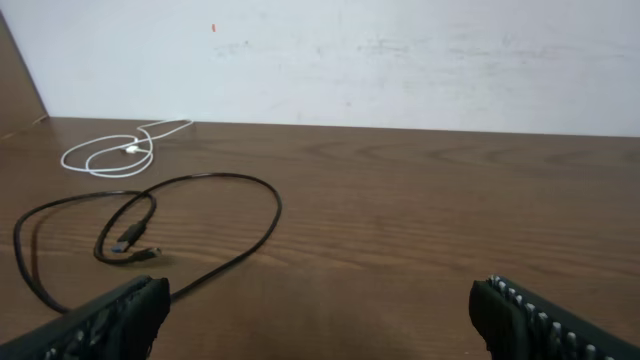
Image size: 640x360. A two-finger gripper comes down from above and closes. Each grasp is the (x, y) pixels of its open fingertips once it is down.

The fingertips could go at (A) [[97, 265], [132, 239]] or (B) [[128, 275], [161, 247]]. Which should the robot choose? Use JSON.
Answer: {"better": "B", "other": "misses"}

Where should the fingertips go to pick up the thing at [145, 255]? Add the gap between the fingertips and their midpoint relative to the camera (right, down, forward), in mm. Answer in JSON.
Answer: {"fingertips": [[124, 277], [163, 245]], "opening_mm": 46, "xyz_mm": [-170, 77, 309]}

